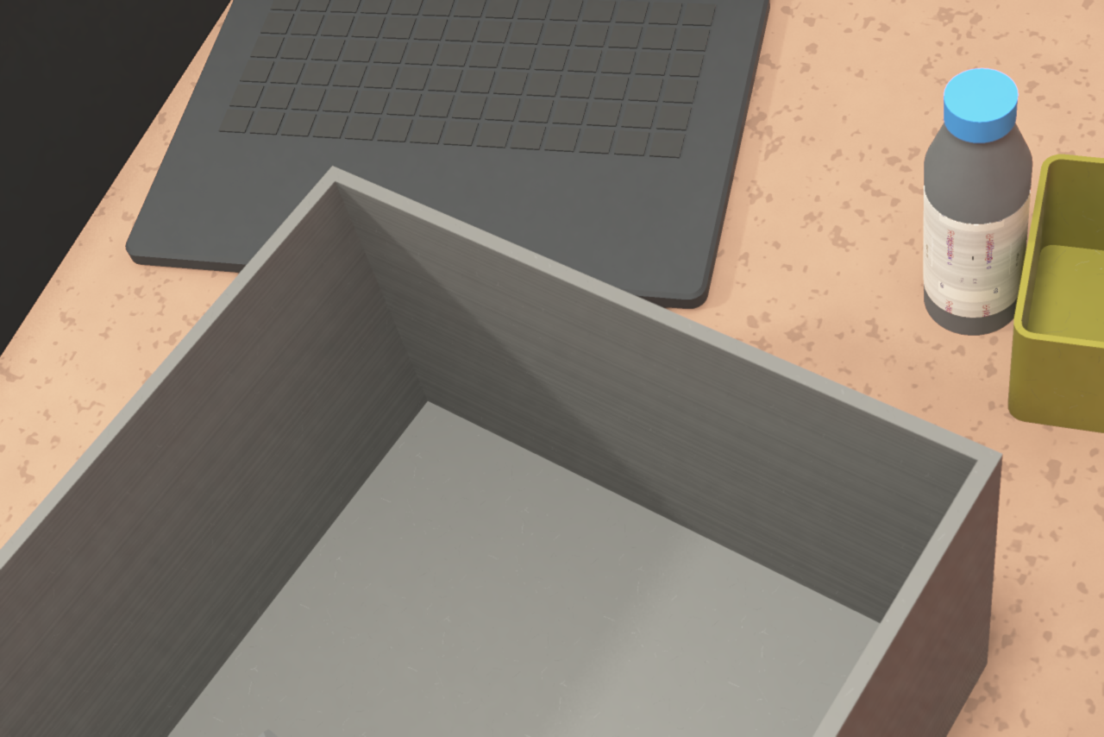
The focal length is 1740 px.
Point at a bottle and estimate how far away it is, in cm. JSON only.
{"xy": [975, 205], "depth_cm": 74.4}
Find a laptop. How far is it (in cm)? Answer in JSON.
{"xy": [472, 128], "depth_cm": 93.7}
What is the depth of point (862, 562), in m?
0.708
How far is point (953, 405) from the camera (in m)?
0.803
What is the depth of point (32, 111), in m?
1.069
